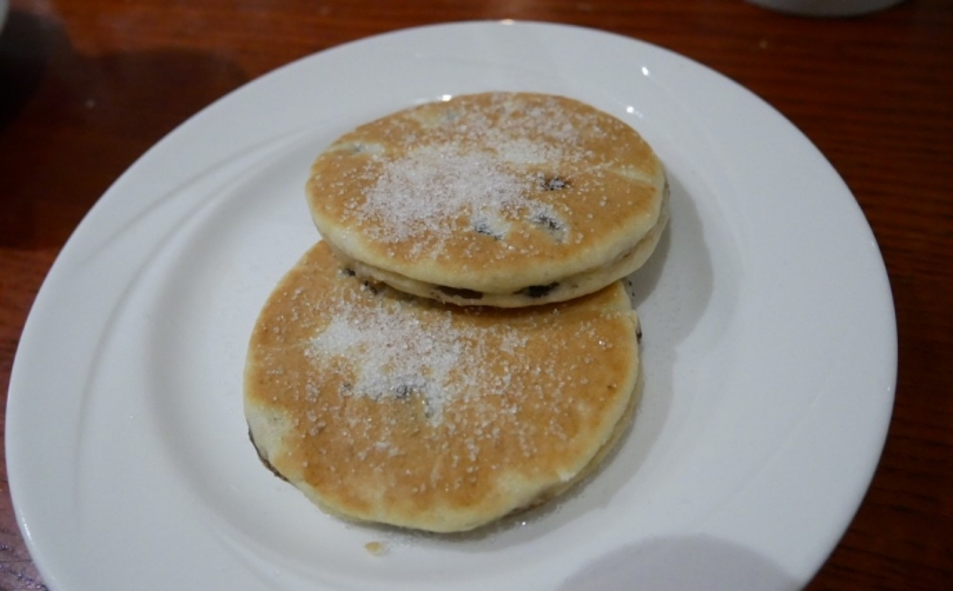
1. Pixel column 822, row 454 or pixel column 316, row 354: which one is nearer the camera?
pixel column 822, row 454
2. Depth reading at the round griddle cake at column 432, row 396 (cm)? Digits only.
19.4
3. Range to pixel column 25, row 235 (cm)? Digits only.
26.8
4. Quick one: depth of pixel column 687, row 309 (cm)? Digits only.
21.6
